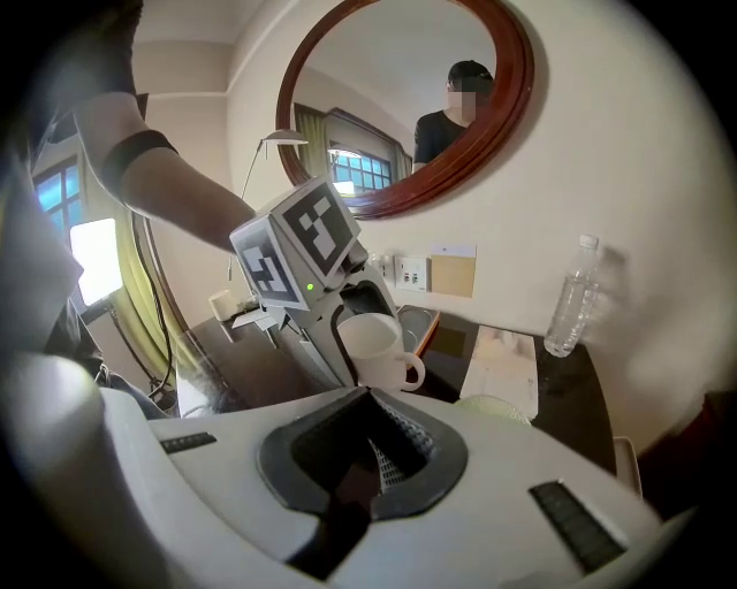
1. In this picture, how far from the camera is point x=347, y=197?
I'd say 42.9cm.
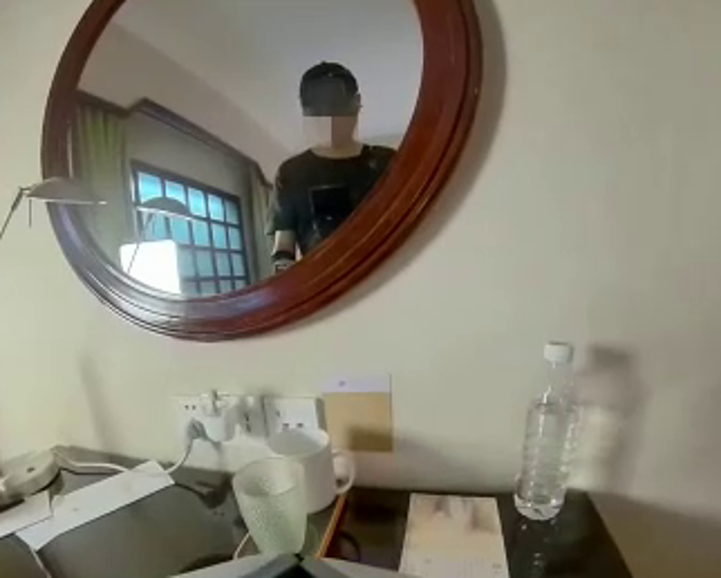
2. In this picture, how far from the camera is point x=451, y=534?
I'd say 31.5cm.
